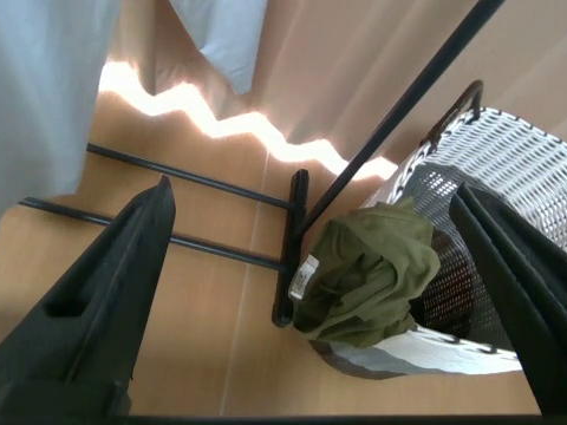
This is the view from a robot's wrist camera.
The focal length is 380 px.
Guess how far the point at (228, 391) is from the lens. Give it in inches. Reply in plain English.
Seen from the camera, the point at (228, 391) lies at a depth of 26.7 inches.
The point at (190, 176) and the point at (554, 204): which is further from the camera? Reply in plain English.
From the camera's viewpoint, the farther of the point at (190, 176) and the point at (554, 204) is the point at (190, 176).
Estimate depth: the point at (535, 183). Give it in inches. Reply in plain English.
The distance from the camera to the point at (535, 183) comes out to 26.2 inches.
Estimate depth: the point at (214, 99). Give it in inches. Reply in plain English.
The point at (214, 99) has a depth from the camera of 35.4 inches.
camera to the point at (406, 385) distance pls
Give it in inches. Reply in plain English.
The z-distance from the camera to the point at (406, 385) is 31.3 inches.
